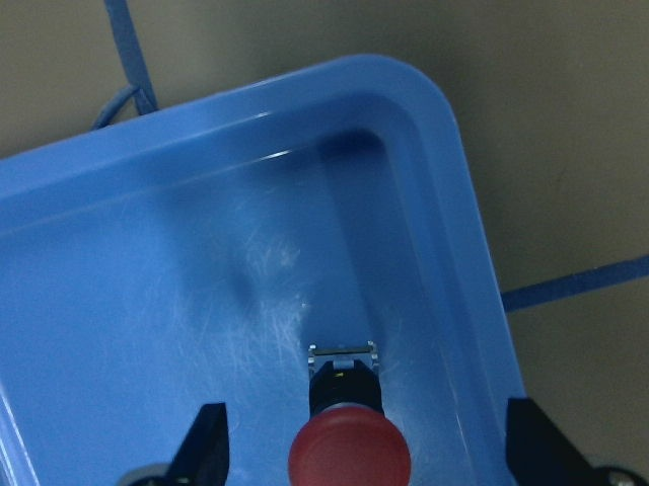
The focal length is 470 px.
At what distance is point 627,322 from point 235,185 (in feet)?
0.63

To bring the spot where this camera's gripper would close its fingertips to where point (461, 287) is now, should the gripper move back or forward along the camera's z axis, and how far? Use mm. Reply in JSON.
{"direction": "forward", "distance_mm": 28}

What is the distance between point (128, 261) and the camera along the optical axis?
8.38 inches

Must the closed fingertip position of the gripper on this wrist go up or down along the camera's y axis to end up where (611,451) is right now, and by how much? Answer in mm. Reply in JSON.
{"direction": "down", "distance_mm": 43}

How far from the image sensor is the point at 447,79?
0.21 metres

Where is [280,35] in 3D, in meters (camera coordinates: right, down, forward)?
(-0.020, -0.091, 0.203)

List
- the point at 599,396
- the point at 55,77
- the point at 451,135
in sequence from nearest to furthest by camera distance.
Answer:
the point at 451,135, the point at 55,77, the point at 599,396

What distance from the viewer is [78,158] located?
0.584 feet

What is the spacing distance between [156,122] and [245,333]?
0.10 meters

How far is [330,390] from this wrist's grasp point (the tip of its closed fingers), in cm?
1.6

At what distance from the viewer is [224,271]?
0.695 ft

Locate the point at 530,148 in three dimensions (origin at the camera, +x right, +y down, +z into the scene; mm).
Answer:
(91, -43, 210)

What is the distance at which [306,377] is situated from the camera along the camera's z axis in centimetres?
21.7

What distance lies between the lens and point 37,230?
0.20 m

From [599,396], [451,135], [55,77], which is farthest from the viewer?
[599,396]

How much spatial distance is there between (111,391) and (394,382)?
0.13m

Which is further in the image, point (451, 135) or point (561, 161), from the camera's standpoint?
point (561, 161)

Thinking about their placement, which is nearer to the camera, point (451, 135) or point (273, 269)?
point (451, 135)

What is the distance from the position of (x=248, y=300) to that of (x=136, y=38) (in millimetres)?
124

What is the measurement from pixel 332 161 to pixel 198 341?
4.04 inches

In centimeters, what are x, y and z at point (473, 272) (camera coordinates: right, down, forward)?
(5.8, 1.1, 18.7)

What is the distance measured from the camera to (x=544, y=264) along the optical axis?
21.6cm

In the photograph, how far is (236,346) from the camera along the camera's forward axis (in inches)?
8.54

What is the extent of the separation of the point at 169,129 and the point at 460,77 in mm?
125

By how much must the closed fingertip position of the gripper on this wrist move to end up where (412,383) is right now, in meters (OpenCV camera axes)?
(0.027, 0.006, 0.056)

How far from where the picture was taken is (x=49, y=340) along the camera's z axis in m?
0.22

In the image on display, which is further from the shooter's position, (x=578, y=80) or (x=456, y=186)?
(x=578, y=80)
